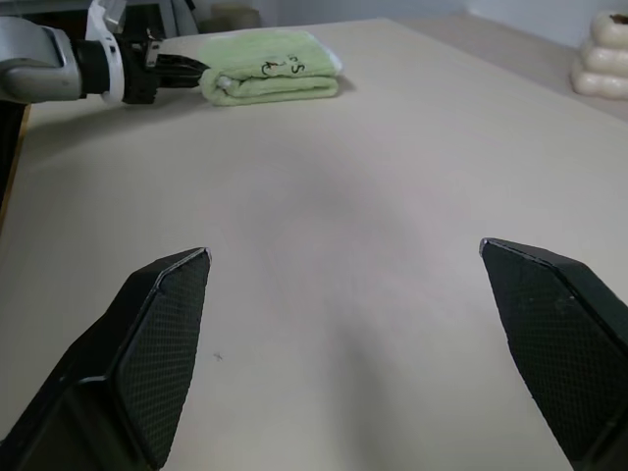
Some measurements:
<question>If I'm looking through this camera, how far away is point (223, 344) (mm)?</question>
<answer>Depth: 203 mm.</answer>
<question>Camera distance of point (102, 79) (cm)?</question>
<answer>Depth: 37.1 cm.</answer>
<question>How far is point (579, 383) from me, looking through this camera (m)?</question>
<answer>Around 0.065 m.</answer>
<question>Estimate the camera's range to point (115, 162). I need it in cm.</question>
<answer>The depth is 33.8 cm.</answer>
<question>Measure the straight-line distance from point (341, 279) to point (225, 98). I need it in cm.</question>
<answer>About 28.7 cm, straight-line.</answer>
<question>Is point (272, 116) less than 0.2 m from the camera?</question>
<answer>no</answer>
